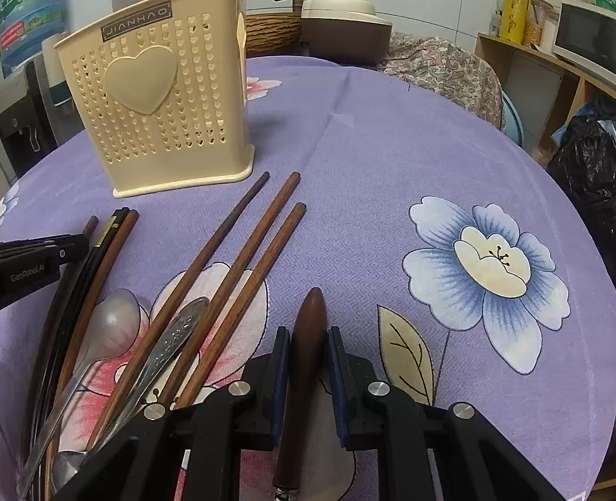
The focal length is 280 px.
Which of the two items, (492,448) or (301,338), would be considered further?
(301,338)

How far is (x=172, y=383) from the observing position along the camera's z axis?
0.109 meters

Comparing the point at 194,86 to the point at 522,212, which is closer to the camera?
the point at 194,86

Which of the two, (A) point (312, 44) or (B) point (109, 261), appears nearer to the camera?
(B) point (109, 261)

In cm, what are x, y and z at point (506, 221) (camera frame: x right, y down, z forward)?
(16.5, -2.7, 18.9)

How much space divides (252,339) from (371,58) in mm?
725

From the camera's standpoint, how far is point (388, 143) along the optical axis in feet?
0.851

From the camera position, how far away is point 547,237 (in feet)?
0.587

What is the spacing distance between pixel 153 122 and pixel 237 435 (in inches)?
7.87

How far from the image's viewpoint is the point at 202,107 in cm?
16.6

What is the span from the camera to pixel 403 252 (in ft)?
0.547

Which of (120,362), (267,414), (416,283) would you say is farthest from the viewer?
(416,283)

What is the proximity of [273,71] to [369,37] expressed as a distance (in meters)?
0.286

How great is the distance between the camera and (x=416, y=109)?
33.6cm

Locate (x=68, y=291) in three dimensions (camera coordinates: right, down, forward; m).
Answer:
(-0.168, 0.025, 0.140)

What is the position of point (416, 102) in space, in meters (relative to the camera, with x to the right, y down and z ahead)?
(0.161, -0.224, 0.356)

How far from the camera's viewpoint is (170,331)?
0.128 meters

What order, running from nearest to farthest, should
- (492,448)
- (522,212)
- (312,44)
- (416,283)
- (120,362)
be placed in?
(492,448) < (120,362) < (416,283) < (522,212) < (312,44)

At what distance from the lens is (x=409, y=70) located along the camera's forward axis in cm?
58.9

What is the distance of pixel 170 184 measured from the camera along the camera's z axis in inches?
8.22

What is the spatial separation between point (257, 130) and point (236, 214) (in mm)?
139

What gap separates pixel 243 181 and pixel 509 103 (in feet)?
3.287
